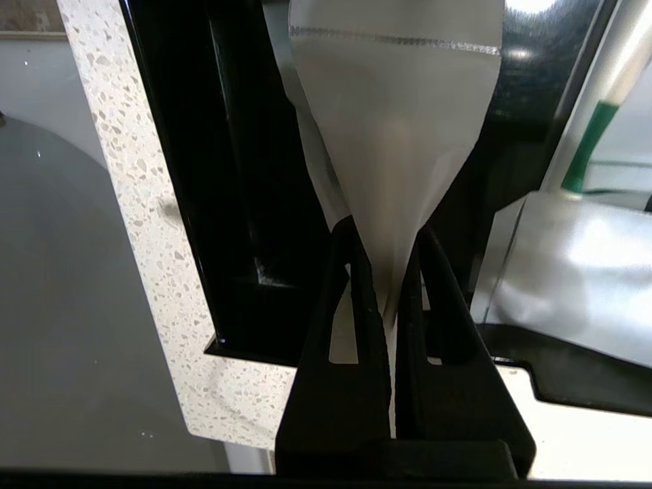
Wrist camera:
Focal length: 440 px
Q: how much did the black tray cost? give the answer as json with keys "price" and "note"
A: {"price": null, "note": "can't tell the price from a photo"}
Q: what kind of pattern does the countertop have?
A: small tan and grey speckles
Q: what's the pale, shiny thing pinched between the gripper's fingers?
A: it looks like a plastic bag or packet with a sealed seam across it.
Q: In this image, is the flat whitish packet near <623, 293> over 30 cm away from the camera? Return a boolean.
A: false
